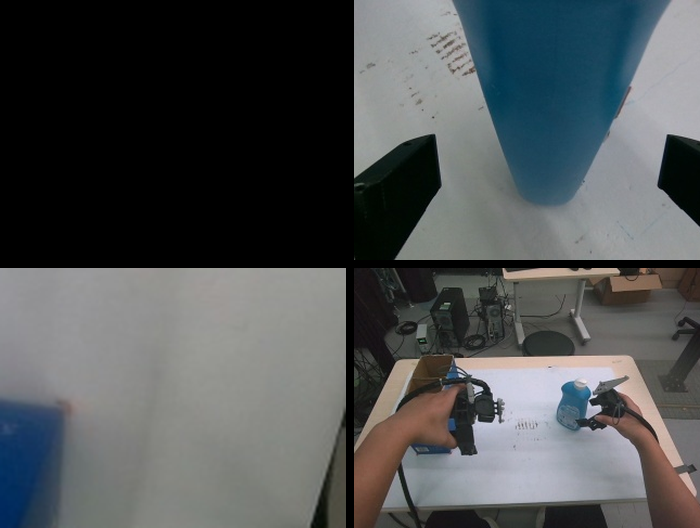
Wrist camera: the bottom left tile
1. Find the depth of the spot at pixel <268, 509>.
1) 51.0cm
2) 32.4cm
2
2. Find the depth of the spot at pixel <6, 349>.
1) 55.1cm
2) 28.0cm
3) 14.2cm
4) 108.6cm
2
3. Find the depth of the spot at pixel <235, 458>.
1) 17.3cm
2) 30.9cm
2
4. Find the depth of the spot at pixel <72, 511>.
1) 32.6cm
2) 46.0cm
1
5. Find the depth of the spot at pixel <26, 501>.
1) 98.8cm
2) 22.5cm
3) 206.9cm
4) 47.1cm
2
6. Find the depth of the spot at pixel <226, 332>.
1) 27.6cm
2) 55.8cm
1
